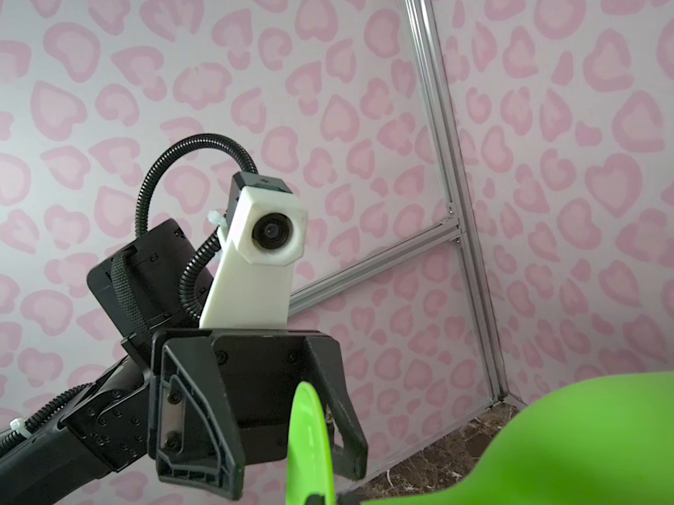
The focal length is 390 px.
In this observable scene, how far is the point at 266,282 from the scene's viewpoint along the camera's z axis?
211mm

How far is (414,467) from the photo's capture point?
30.24 inches

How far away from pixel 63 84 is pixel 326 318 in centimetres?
54.9

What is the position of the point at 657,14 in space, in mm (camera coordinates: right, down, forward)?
(321, -220, 426)

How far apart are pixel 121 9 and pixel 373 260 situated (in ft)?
1.770

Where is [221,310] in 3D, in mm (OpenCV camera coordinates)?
(-62, 30, 208)

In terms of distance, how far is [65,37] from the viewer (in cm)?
58.6

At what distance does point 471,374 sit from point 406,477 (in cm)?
27.4

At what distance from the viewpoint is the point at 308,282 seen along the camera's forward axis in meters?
0.749

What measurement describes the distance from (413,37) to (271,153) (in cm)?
31.4

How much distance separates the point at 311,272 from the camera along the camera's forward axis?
747mm

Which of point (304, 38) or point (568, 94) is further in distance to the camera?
point (304, 38)

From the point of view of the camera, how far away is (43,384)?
2.058ft

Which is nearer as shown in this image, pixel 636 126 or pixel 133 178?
pixel 636 126

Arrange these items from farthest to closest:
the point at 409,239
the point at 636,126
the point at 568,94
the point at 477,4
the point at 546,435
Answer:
1. the point at 409,239
2. the point at 477,4
3. the point at 568,94
4. the point at 636,126
5. the point at 546,435

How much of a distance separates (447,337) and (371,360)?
0.181m

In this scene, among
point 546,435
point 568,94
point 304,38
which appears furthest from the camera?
point 304,38

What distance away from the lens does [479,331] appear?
2.839 feet

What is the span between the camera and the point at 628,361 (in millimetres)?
573

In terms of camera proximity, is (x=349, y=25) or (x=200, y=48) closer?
(x=200, y=48)

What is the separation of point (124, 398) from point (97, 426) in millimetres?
30

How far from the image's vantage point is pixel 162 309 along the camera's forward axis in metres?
0.265

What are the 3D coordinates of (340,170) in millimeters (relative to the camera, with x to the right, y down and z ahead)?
(6, -136, 737)
